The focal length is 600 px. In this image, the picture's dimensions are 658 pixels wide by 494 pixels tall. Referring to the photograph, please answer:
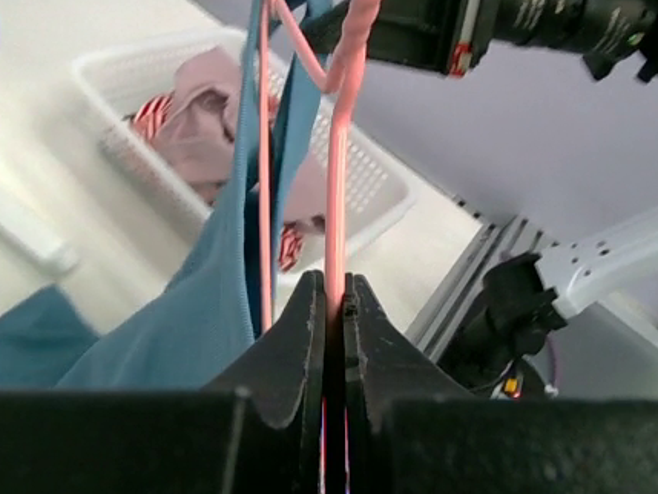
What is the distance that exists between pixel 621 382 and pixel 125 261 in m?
0.648

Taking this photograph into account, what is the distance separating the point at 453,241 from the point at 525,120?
8.33 inches

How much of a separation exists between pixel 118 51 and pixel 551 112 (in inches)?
22.98

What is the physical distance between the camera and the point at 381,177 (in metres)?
0.723

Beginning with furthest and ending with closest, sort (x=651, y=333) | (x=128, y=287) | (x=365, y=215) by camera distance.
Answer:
(x=651, y=333) → (x=365, y=215) → (x=128, y=287)

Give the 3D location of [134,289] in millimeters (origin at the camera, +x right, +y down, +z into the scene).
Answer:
(-192, 41, 600)

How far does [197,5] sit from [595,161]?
28.96 inches

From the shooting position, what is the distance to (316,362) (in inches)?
3.60

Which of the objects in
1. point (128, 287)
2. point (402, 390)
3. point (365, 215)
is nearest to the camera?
point (402, 390)

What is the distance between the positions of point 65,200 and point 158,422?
65.8cm

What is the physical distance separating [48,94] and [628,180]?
780 millimetres

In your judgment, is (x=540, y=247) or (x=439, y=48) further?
(x=540, y=247)

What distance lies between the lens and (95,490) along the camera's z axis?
32 millimetres

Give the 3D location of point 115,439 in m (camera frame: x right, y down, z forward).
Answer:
(-0.012, 0.010, 0.033)

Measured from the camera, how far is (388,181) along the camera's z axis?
28.25 inches

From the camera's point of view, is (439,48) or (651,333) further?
(651,333)

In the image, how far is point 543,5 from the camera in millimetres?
328

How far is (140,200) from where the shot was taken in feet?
2.198

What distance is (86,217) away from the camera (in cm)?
63.1

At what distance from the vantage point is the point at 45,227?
1.899 feet

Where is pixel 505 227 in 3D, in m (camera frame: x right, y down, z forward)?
(0.278, -0.031, 0.936)

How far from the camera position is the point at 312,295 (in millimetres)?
123

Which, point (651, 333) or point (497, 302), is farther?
point (651, 333)
